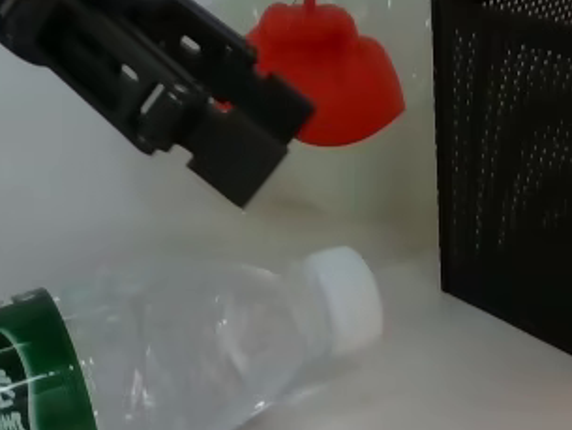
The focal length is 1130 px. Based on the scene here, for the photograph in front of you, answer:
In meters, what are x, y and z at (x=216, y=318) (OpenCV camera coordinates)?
(-0.020, 0.029, 0.321)

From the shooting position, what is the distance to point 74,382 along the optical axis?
29.3 centimetres

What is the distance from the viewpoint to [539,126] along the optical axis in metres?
0.347

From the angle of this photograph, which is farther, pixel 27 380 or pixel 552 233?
pixel 552 233

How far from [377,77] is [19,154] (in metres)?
0.192

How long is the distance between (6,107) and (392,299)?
0.308 meters

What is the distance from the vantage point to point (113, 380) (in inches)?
11.82

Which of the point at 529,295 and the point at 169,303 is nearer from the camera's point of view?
the point at 169,303

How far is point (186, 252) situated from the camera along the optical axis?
1.501ft

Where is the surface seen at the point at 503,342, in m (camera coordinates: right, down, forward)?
(0.071, 0.042, 0.383)

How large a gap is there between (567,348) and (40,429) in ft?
0.571

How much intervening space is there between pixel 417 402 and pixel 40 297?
0.123m

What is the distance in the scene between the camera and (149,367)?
30.7 centimetres

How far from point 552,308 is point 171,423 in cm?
13.3

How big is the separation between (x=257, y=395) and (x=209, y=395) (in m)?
0.019

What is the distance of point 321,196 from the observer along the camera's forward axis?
1.498 ft

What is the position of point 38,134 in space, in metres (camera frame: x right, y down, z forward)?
(-0.131, -0.043, 0.591)

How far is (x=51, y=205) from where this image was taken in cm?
51.0

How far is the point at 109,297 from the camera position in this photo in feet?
1.031

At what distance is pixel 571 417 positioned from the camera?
345 millimetres
